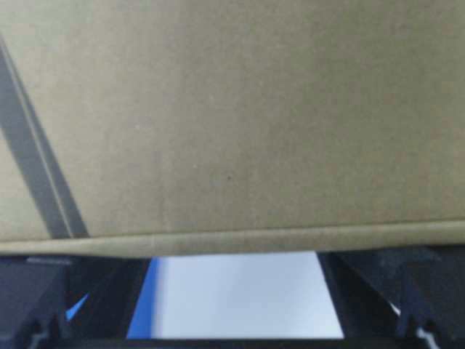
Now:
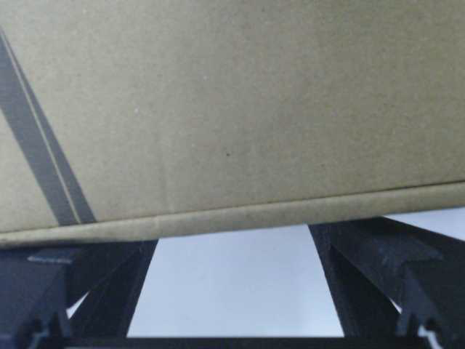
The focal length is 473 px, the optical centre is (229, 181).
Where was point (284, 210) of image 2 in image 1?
moved
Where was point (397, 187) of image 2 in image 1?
moved
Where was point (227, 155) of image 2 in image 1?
moved
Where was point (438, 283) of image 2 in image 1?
on the gripper
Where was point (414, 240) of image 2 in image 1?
on the gripper
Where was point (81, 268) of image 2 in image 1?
on the gripper
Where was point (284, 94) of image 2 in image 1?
moved
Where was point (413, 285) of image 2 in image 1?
on the gripper
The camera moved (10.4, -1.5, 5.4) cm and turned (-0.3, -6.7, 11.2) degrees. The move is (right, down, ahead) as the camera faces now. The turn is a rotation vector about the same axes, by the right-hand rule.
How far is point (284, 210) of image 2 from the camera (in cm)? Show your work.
Same point in image 1: it moved, so can't triangulate
Depth by eye ≈ 9.3 cm
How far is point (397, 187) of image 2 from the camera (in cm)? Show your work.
Same point in image 1: it moved, so can't triangulate
Depth by eye ≈ 9.2 cm
